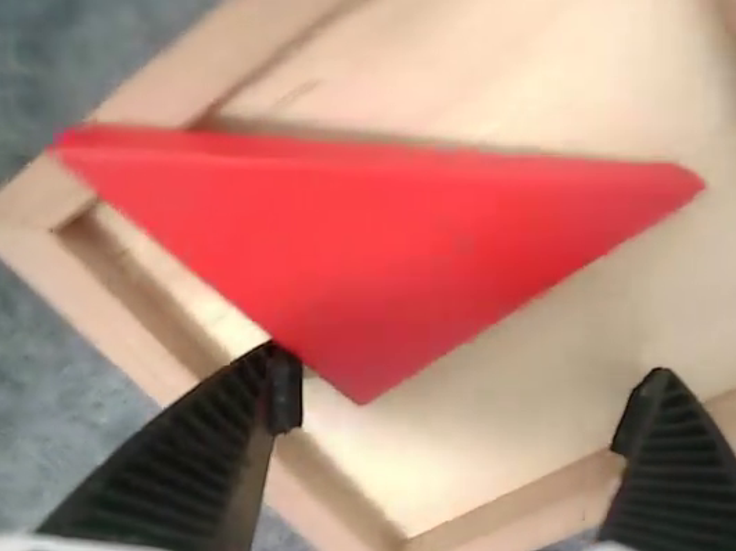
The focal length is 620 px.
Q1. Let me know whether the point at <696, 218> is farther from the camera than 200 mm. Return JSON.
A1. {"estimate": false}

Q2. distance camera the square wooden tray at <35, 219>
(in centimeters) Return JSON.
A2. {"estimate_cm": 10.5}

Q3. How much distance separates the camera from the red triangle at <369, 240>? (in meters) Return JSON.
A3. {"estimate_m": 0.106}

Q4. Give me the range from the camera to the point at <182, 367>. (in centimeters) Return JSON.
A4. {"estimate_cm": 12.1}

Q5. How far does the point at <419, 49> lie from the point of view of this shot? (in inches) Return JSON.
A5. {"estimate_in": 3.8}

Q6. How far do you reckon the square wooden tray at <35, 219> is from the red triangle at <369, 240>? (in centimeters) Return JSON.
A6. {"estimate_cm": 5.7}

